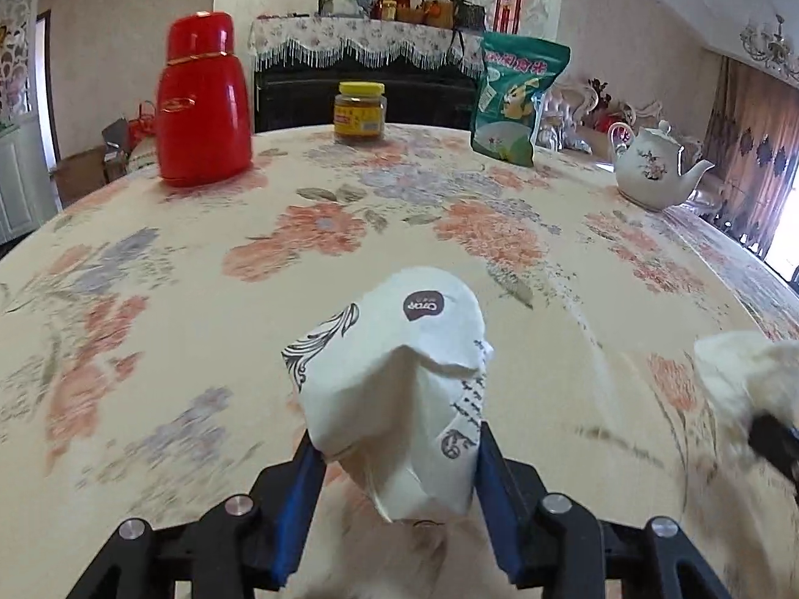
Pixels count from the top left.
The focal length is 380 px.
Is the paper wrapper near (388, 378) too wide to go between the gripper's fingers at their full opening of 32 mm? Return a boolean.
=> True
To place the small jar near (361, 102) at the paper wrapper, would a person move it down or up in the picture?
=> down
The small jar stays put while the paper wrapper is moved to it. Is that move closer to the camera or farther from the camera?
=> farther
